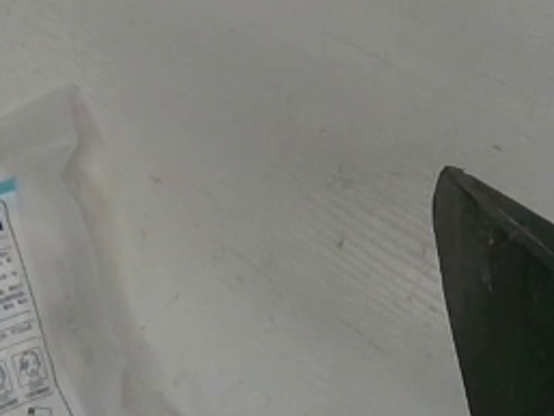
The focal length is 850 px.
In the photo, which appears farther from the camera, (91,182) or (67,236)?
(91,182)

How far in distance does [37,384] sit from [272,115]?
0.437 ft

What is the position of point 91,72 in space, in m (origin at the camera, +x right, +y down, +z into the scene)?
(-0.079, -0.058, 0.352)

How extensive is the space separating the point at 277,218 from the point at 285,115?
41 mm

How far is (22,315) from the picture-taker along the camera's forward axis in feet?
0.97

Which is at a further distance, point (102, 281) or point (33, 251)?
point (102, 281)

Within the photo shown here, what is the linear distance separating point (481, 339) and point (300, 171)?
0.20m

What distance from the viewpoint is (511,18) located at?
329 mm

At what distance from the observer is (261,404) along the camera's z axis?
31.8 centimetres

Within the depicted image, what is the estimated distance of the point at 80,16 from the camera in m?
0.36

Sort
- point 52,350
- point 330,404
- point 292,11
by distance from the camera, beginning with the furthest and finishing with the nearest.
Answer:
point 292,11 → point 330,404 → point 52,350

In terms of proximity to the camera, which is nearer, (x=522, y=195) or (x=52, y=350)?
(x=52, y=350)

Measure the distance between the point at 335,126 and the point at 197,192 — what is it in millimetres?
60

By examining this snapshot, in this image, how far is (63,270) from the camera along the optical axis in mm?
310

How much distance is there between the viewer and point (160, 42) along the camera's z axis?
34.9 cm

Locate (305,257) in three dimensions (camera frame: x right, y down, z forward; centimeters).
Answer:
(1.0, 1.8, 32.5)

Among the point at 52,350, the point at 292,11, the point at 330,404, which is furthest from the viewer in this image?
the point at 292,11

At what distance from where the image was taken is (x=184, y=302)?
329 millimetres

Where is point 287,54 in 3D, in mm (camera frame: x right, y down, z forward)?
(4, -62, 340)

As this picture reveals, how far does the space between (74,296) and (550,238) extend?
22.6 cm

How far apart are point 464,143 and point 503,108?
20 mm

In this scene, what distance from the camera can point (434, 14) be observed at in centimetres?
33.4

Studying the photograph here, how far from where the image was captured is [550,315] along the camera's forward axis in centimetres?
10.3
